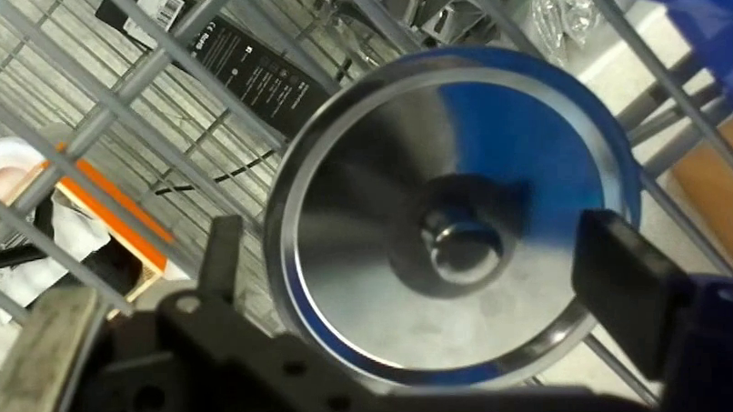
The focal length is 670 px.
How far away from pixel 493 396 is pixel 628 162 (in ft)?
0.320

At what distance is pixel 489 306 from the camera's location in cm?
18.4

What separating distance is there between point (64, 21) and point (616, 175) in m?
0.709

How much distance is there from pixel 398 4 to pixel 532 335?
0.476 m

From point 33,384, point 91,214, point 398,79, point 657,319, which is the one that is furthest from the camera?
point 91,214

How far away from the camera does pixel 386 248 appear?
17.5cm

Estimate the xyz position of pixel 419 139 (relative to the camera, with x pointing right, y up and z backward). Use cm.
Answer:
(1.3, 1.7, -16.7)

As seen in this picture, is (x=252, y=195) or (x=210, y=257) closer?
(x=210, y=257)

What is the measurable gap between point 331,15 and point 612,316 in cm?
59.3

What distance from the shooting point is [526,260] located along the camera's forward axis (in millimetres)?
181

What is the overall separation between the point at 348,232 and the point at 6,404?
0.326ft

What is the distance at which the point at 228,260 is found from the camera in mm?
125

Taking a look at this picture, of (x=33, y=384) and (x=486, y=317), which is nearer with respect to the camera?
(x=33, y=384)

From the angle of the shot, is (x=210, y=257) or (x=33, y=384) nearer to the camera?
(x=33, y=384)

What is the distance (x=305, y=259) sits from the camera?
0.173m

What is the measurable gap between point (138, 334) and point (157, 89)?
0.700 metres

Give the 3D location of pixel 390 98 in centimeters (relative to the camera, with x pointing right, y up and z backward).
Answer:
(0.6, 2.6, -16.3)

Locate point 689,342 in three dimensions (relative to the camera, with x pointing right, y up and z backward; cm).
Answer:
(4.7, -2.0, -10.4)

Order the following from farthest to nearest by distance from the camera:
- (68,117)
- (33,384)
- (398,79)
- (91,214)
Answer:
1. (68,117)
2. (91,214)
3. (398,79)
4. (33,384)

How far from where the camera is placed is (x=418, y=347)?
0.611 ft

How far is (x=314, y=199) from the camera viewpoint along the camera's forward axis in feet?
0.551

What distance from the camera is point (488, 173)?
0.565 feet

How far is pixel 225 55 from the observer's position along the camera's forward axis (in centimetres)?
60.5
